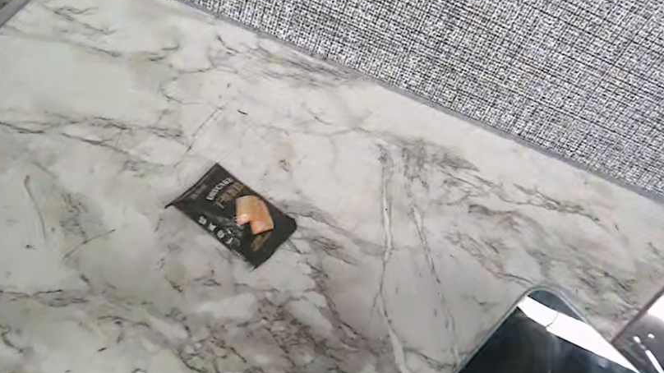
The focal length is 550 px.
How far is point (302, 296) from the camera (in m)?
0.389
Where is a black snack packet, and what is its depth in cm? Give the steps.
Location: (219, 199)
Opposite edges: (194, 185), (278, 247)
Size in the image = √((278 - 194)² + (247 - 185)²) = 104 px
Physical size ≈ 7.3 cm
Depth = focal length · physical size / size in the image = 550 · 7.3 / 104 = 38.6 cm
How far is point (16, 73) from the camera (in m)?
0.414
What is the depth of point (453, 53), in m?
0.588
